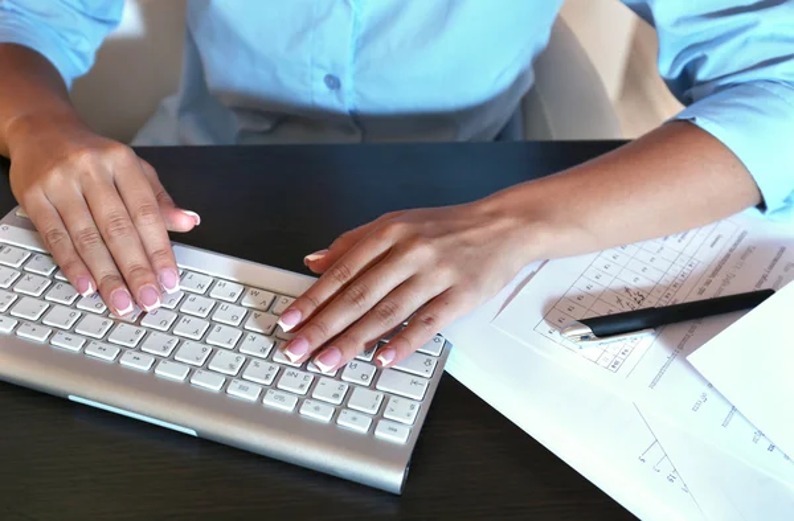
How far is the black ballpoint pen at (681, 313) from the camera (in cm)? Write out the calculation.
Opposite edges: (560, 335), (767, 299)
Actual size across the view ≈ 15.2 cm
Apparent size = sqrt((767 - 560)^2 + (335 - 299)^2) = 210 px
Focal length ≈ 690 px
Depth = focal length * actual size / apparent size = 690 * 15.2 / 210 = 49.9 cm
